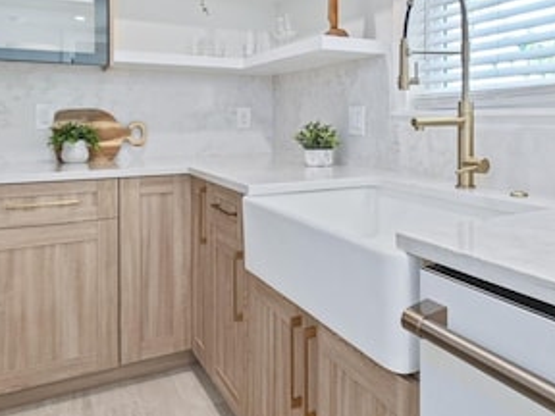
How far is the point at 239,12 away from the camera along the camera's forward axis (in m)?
3.17

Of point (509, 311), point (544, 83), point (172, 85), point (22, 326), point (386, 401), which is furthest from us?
point (172, 85)

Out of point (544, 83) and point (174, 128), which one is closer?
point (544, 83)

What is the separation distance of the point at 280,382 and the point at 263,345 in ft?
0.48

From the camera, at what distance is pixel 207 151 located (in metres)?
3.23

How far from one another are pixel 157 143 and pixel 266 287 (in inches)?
65.7

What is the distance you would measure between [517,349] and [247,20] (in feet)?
9.28

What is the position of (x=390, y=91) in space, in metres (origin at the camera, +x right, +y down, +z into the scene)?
(0.45, -0.47, 2.13)

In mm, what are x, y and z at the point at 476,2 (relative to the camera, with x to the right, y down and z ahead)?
(669, -692, 1694)

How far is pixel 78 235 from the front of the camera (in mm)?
2488

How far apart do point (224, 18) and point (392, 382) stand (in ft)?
8.47

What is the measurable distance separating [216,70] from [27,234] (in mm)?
1185

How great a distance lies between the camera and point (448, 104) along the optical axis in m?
1.86

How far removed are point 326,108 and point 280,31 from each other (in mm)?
539

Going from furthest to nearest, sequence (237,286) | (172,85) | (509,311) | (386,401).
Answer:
(172,85) → (237,286) → (386,401) → (509,311)

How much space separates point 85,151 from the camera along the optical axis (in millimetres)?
2796

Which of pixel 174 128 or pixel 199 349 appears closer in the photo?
pixel 199 349

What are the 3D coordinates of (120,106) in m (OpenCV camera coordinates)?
(-0.78, -0.54, 3.02)

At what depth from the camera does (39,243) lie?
2443 millimetres

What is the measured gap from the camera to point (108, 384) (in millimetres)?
2678

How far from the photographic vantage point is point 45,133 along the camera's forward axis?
291 centimetres

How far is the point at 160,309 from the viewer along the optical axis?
8.67 ft

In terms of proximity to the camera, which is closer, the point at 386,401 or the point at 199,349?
the point at 386,401
